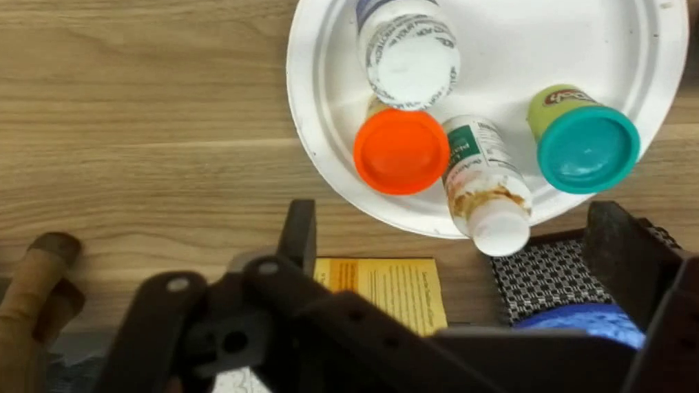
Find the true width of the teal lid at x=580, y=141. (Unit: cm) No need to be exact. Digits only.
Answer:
5
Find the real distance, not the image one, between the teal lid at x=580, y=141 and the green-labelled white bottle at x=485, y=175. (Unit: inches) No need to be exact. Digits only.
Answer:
2
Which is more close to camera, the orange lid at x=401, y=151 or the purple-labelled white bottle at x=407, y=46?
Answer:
purple-labelled white bottle
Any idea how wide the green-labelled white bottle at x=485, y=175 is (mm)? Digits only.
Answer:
39
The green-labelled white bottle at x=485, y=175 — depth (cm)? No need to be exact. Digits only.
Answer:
25
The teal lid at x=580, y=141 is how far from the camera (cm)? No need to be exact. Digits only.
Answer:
27
